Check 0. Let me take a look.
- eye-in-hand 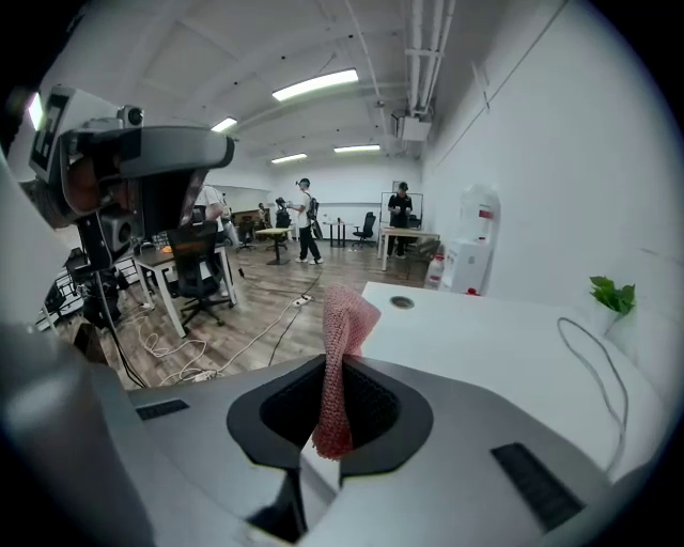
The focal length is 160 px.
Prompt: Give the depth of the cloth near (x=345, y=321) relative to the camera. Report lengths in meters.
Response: Approximately 0.1 metres.

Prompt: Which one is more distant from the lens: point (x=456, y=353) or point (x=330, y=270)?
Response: Point (x=330, y=270) is deeper.

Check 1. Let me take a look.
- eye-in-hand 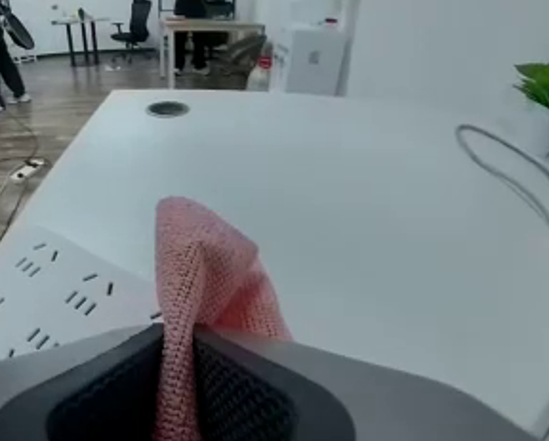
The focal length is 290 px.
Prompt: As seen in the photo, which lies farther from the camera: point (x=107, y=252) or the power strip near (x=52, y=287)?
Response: Farther: point (x=107, y=252)

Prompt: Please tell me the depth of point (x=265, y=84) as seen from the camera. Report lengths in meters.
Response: About 2.2 metres from the camera.

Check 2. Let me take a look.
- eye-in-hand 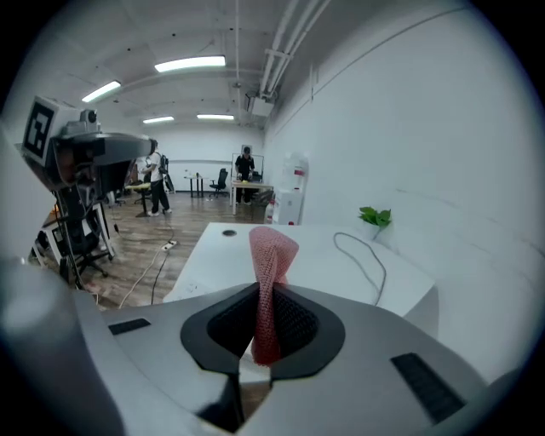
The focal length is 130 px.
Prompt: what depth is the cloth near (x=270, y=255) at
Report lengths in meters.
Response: It's roughly 0.1 metres from the lens.

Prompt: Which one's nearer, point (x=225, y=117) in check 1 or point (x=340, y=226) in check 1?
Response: Point (x=340, y=226) in check 1 is closer to the camera.

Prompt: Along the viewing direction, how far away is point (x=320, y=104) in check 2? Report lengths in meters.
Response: That's 1.2 metres.

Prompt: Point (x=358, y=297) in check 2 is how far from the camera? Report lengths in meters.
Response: Point (x=358, y=297) in check 2 sits about 0.3 metres away.

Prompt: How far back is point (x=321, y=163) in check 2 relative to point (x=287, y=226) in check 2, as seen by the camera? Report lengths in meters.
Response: Something like 0.5 metres.

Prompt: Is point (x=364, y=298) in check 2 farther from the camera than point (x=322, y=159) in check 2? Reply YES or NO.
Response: NO

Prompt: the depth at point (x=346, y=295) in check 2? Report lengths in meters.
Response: I'd estimate 0.3 metres.

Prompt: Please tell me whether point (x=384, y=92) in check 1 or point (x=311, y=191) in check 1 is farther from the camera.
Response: That would be point (x=384, y=92) in check 1.

